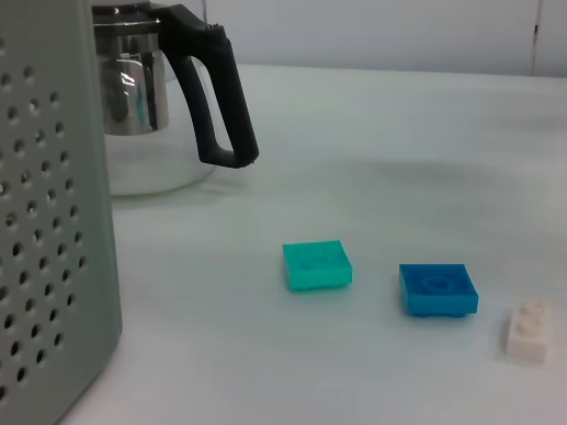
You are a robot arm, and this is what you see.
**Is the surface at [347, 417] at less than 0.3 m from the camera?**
Yes

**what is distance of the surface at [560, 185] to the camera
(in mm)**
460

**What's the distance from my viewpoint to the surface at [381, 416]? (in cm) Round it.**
25

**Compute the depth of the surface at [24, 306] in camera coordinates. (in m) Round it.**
0.21

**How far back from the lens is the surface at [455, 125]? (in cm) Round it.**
59

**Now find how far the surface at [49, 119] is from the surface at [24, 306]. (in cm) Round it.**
6

